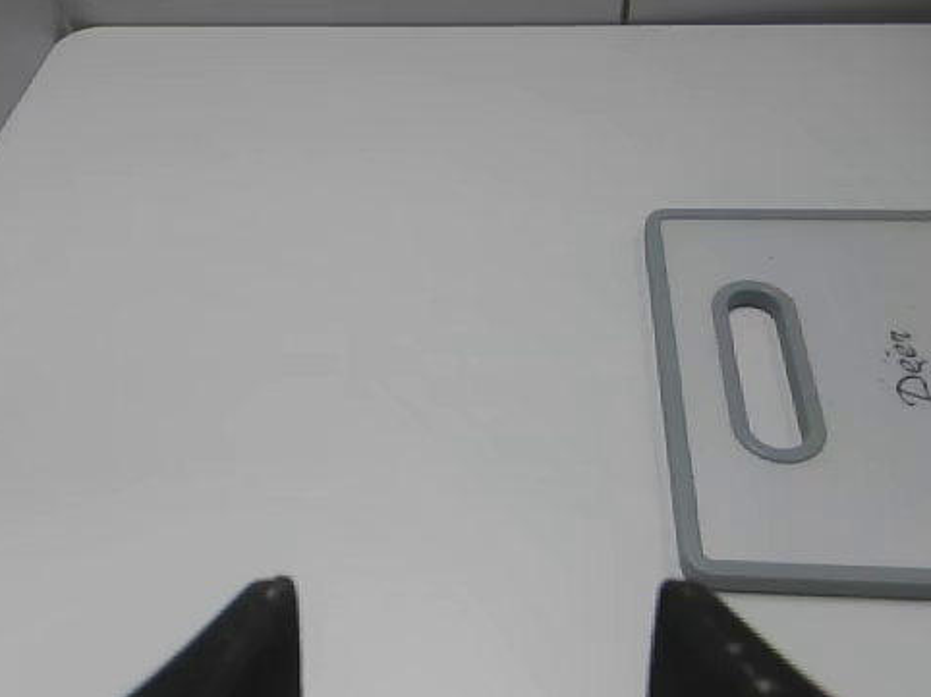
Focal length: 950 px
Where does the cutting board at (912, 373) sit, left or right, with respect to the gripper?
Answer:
right
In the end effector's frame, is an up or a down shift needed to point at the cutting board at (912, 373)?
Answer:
down
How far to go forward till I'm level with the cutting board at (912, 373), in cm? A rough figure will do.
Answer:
31
